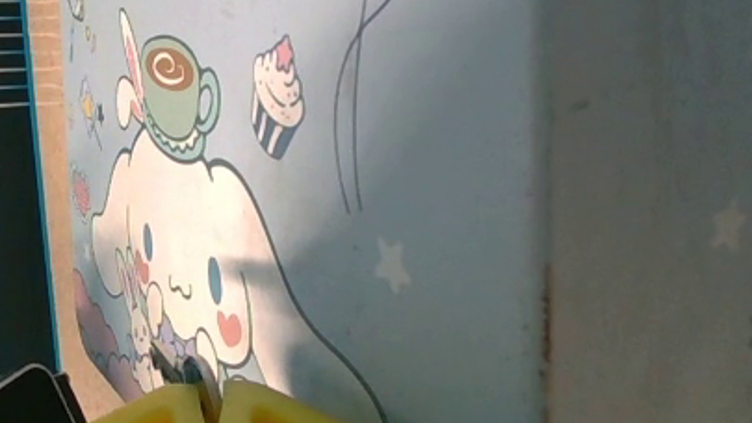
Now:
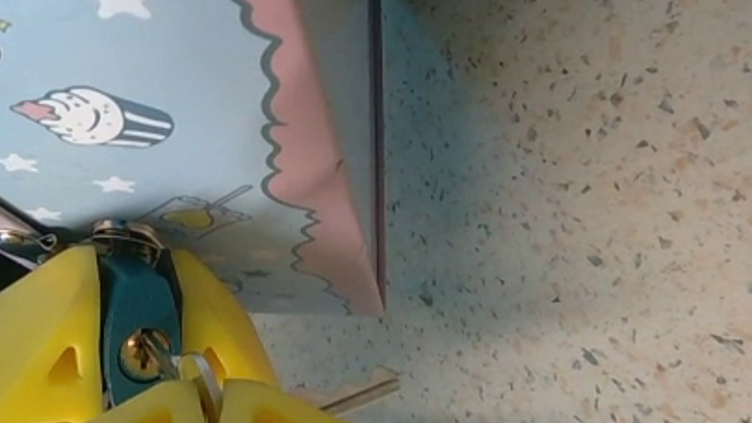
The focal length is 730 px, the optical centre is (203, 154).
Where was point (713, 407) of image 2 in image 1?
out of view
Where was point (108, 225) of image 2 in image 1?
moved
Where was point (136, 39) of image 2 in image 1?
moved
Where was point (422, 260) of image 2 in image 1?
hidden
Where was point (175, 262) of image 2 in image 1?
moved
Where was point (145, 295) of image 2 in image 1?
moved
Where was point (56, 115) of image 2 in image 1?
moved
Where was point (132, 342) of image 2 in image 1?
moved
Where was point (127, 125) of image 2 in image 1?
moved
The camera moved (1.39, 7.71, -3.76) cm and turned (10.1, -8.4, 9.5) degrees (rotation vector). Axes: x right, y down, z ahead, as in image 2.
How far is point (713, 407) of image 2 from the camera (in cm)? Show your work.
Same point in image 1: out of view, so can't triangulate
Estimated depth ≈ 15.1 cm
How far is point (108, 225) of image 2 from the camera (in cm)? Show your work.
Same point in image 1: it moved, so can't triangulate
Estimated depth ≈ 12.3 cm
